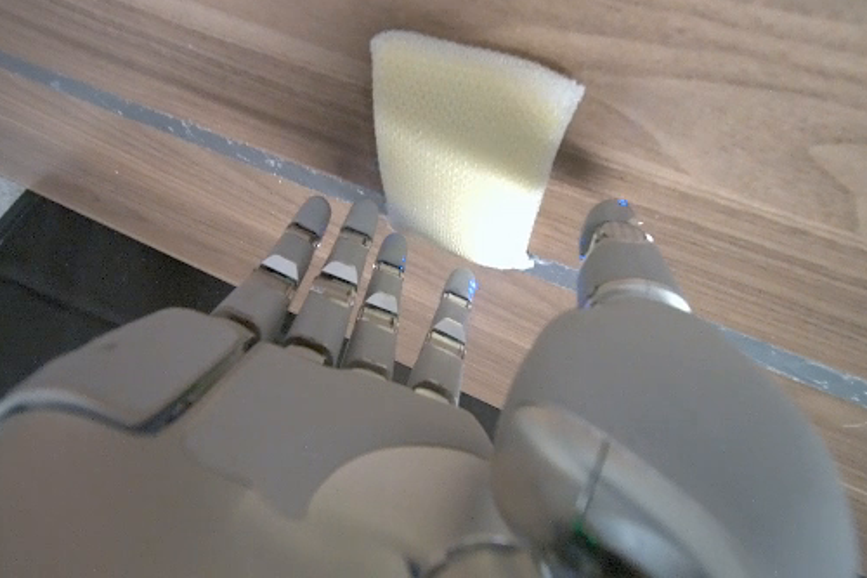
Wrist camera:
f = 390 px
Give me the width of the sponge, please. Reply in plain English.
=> That'd be about 7.2 cm.
